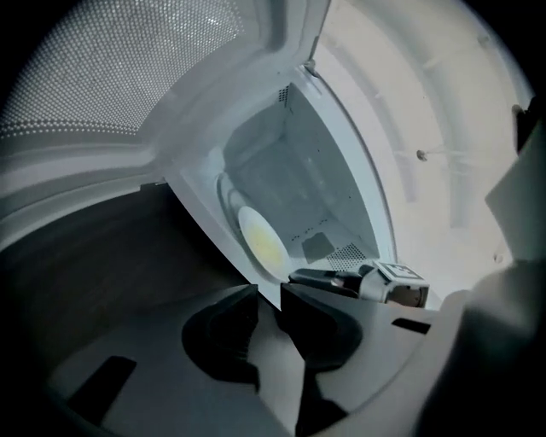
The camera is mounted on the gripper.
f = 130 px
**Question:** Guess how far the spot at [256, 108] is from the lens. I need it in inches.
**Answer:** 5.5 inches.

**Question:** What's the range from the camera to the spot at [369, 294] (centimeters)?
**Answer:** 10.3 centimeters.

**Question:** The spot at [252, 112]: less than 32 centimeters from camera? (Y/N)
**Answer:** Y.

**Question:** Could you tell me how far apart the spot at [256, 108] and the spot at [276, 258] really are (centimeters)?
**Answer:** 25.9 centimeters.

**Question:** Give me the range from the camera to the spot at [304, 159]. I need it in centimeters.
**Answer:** 34.0 centimeters.

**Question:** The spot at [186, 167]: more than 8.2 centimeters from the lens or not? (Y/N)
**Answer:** Y.

